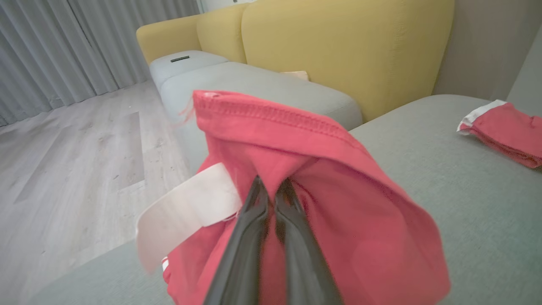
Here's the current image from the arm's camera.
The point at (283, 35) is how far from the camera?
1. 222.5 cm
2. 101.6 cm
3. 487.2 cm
2
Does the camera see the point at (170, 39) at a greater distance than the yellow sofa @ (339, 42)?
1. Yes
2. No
1
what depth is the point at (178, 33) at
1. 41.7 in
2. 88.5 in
2
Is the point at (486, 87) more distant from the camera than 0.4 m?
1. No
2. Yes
2
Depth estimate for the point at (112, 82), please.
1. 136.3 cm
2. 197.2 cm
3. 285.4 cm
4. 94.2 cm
3
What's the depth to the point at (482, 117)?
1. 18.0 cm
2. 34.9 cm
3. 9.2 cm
2
